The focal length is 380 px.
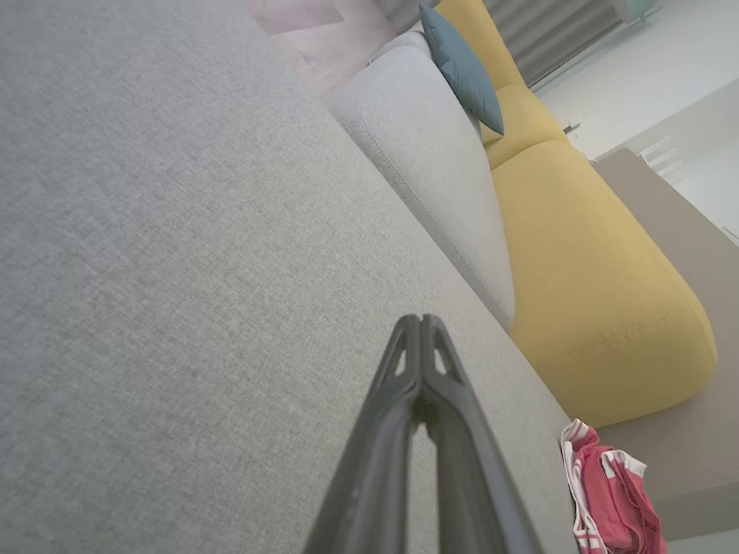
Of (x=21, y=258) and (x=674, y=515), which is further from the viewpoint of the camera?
(x=674, y=515)

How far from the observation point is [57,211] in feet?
0.502

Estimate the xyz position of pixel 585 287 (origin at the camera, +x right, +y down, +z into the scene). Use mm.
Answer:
(477, 22, 778)

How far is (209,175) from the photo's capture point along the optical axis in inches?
8.61

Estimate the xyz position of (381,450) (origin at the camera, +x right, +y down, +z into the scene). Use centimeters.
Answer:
(0.2, 3.0, 6.3)

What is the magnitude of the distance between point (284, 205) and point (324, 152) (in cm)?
10.6

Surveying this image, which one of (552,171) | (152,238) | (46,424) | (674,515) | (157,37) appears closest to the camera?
(46,424)

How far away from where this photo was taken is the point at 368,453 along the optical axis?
2.43 inches

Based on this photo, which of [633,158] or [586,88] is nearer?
[633,158]

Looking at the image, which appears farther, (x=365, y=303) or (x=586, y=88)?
(x=586, y=88)

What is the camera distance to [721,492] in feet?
2.023

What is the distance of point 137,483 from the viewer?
134 millimetres

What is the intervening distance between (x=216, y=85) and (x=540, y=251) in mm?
908

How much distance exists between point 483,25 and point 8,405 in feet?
9.779

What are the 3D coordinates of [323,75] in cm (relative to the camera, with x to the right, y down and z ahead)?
(-17.2, -77.6, 149.7)

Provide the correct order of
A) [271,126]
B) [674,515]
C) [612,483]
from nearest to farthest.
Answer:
1. [271,126]
2. [612,483]
3. [674,515]

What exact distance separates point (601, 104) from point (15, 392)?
2.702 metres

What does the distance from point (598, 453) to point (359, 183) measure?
43.7 cm

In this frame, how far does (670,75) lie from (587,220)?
1624mm

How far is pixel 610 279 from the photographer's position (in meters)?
0.749

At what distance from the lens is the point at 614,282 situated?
0.741m

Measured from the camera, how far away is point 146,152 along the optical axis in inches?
7.68

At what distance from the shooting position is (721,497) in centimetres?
62.3
